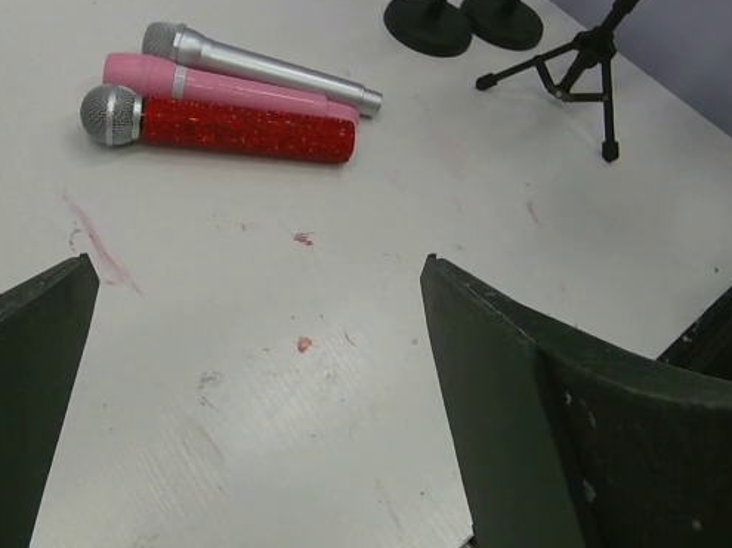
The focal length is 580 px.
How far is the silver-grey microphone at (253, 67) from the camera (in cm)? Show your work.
Physical size ≈ 23.1 cm
Edges: (145, 32), (377, 109)
Apparent size = √((377 − 145)² + (109 − 32)²) = 244 px
Distance = focal length × physical size ÷ apparent size = 580 × 23.1 ÷ 244 = 54.9 cm
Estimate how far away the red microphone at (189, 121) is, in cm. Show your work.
Physical size ≈ 23.3 cm
Edges: (80, 113), (355, 135)
Apparent size = √((355 − 80)² + (135 − 113)²) = 276 px
Distance = focal length × physical size ÷ apparent size = 580 × 23.3 ÷ 276 = 49.0 cm
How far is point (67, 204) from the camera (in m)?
0.45
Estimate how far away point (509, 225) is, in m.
0.53
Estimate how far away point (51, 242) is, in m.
0.43
